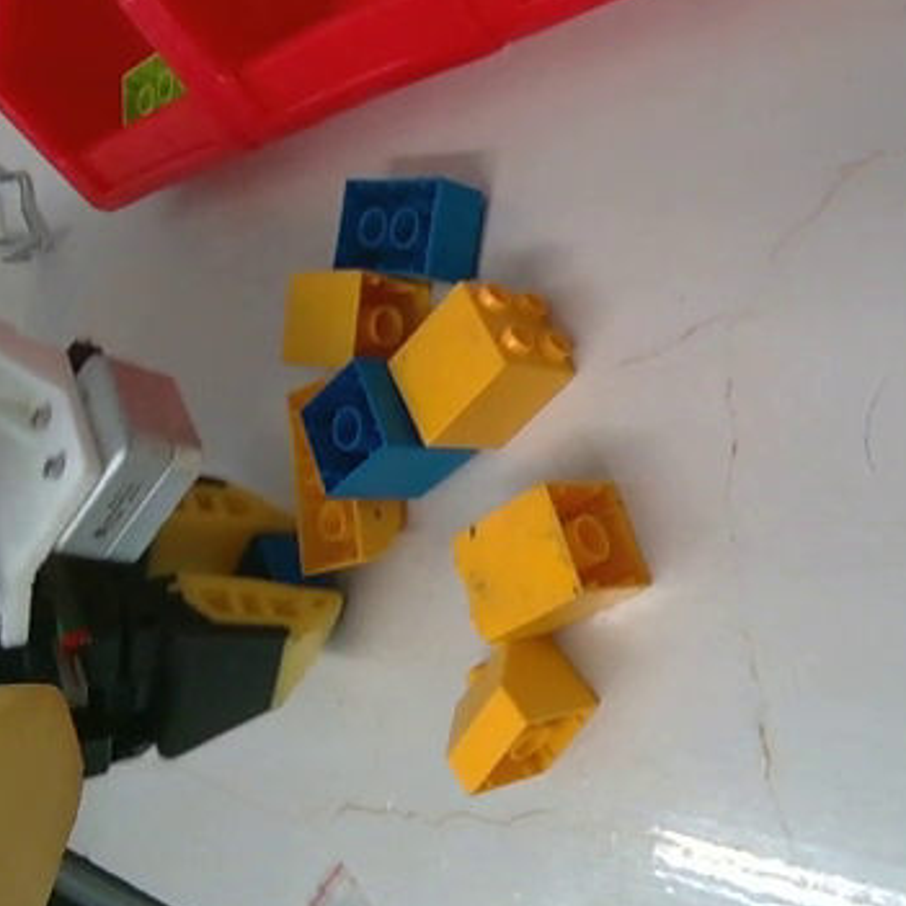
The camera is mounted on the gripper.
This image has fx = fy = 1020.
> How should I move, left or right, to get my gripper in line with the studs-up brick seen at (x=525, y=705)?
Left
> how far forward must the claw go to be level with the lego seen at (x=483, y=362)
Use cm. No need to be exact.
19 centimetres
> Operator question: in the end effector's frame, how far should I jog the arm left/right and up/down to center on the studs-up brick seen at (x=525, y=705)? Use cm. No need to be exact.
1 centimetre to the left; 13 centimetres down
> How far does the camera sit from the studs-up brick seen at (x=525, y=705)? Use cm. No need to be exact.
27 centimetres
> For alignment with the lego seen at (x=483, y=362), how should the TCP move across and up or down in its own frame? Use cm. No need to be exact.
3 centimetres to the left, 5 centimetres down
